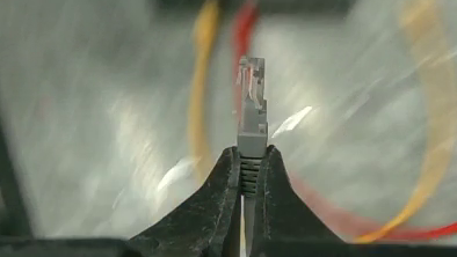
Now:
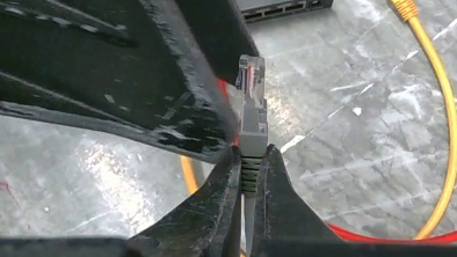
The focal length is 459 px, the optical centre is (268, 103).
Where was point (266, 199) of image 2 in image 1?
on the gripper
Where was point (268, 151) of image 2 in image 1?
on the gripper
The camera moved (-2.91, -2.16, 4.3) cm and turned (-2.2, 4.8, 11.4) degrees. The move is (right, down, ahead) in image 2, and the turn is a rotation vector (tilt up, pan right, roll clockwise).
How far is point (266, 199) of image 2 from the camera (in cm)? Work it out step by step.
Same point in image 1: it moves with the camera, so can't triangulate
Depth ≈ 9.9 cm
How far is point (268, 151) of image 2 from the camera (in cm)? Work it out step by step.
Same point in image 1: it moves with the camera, so can't triangulate
Depth ≈ 13.9 cm
